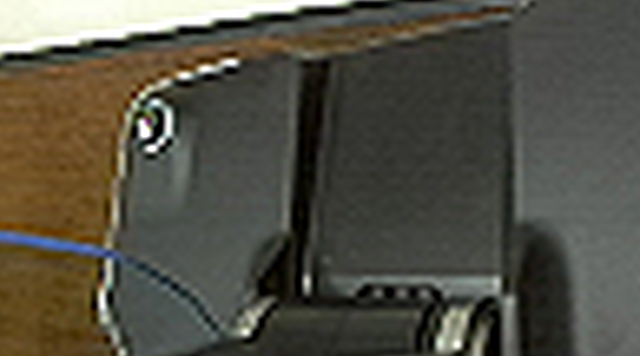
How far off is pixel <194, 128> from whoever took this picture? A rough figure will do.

61 cm

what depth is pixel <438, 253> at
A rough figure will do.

48 cm

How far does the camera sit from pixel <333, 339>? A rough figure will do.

37 cm

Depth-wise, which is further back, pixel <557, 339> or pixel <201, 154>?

pixel <201, 154>

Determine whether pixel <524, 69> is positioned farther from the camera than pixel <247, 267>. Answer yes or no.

no

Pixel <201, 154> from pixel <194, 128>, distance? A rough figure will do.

3 cm

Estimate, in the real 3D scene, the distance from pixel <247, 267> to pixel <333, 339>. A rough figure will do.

18 cm

